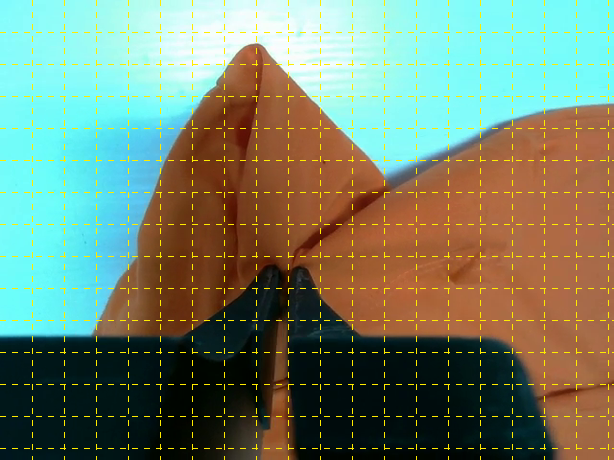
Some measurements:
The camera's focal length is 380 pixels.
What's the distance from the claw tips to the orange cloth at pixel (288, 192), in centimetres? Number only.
4
